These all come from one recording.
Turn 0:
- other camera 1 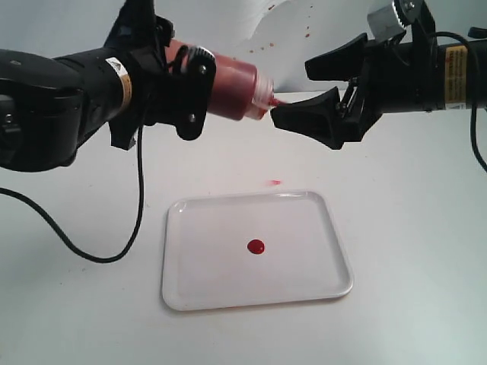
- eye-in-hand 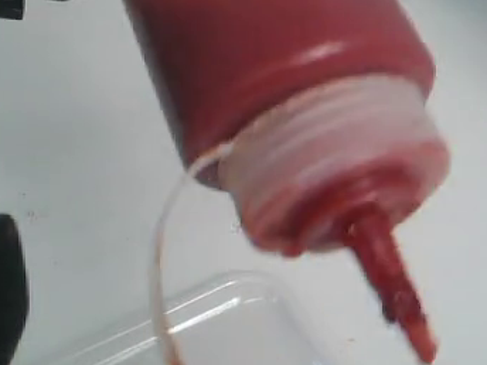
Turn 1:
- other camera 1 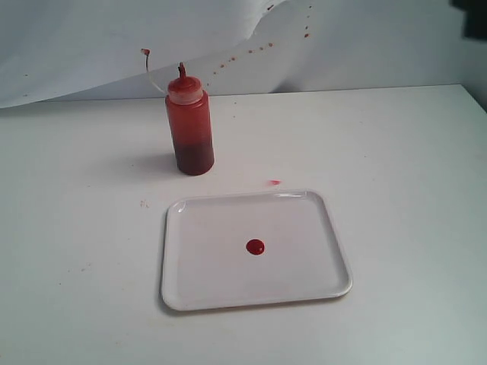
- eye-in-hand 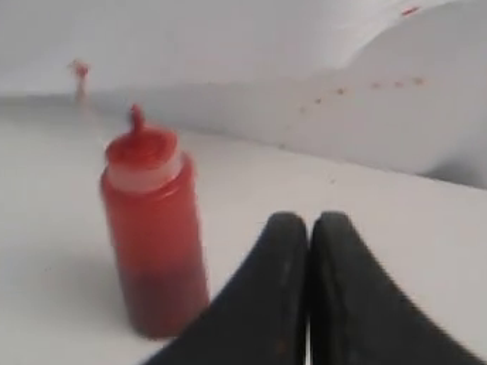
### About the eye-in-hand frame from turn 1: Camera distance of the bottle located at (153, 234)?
0.544 m

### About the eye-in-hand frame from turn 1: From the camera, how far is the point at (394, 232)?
0.696 m

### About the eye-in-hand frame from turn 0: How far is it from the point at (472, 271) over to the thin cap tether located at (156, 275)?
0.200 m

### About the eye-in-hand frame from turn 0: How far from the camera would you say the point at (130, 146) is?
0.540 m

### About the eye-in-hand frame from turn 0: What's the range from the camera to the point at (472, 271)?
0.444 m

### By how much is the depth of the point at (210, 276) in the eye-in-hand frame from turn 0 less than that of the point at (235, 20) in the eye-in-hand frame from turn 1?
0.166 m

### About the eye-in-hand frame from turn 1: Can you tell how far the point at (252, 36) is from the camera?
0.615 m

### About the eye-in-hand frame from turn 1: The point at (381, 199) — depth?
0.734 m

